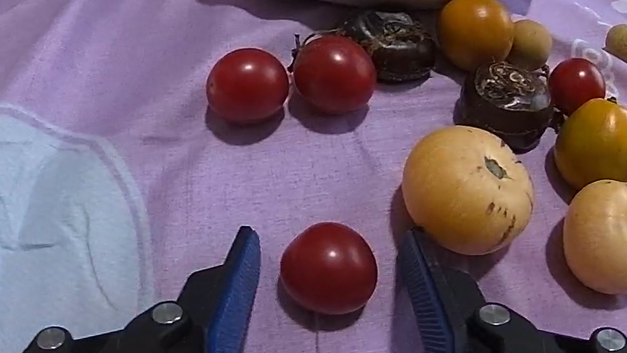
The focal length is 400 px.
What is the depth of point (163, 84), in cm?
17.3
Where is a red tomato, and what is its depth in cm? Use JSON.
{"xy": [328, 268], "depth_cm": 10.3}
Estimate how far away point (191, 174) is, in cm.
14.5
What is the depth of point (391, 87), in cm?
17.9
